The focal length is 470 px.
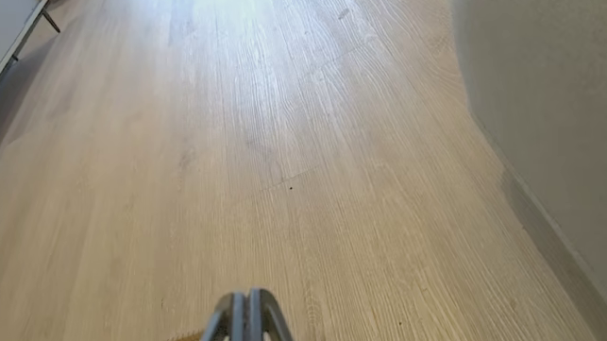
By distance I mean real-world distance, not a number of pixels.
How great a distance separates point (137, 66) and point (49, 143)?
392mm

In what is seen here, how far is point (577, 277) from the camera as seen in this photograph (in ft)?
1.695

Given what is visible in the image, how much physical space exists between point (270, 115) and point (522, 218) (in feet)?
1.820

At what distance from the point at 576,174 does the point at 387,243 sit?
322mm

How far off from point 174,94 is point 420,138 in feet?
2.537

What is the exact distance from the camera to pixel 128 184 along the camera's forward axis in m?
1.066

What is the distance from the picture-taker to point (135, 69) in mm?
1581

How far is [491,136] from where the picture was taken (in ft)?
1.660

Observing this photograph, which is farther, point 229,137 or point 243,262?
point 229,137

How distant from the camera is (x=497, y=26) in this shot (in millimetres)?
398

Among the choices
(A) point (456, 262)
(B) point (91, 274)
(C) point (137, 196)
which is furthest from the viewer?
(C) point (137, 196)

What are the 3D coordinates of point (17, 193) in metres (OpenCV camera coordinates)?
(-0.863, 0.064, 1.325)

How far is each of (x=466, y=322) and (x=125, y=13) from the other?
6.874ft

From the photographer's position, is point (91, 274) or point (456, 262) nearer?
point (456, 262)

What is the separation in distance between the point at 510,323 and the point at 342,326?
0.614ft

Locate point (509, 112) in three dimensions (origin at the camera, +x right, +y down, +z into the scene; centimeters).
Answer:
(17.1, -4.6, 42.7)

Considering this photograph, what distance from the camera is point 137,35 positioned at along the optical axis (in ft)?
6.041

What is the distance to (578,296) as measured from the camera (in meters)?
0.505

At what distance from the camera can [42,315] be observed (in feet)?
2.804

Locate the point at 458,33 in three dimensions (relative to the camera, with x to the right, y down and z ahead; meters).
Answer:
(0.146, -0.129, 0.489)

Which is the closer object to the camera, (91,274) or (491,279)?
(491,279)

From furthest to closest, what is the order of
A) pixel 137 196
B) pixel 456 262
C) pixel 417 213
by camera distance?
pixel 137 196 > pixel 417 213 > pixel 456 262

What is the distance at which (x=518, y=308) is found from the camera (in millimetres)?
520
